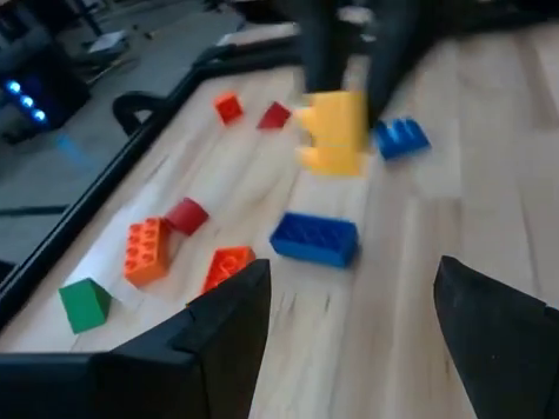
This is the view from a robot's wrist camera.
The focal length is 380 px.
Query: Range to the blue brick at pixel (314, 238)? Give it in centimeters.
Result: 29.6
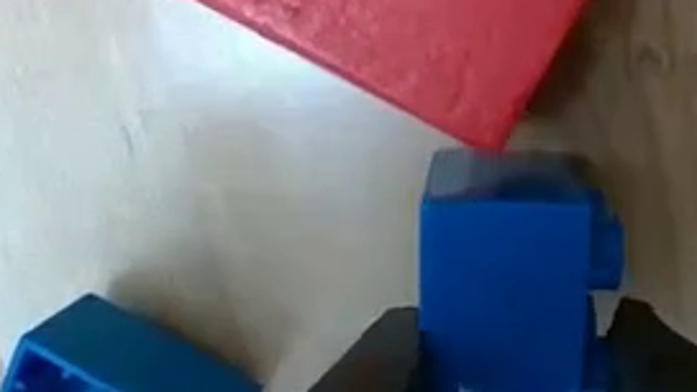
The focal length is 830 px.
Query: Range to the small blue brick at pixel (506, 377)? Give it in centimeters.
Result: 9.3
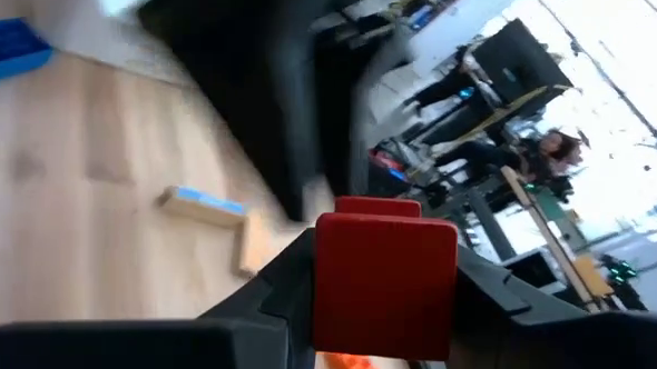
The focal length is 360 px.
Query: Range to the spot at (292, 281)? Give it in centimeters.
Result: 7.3
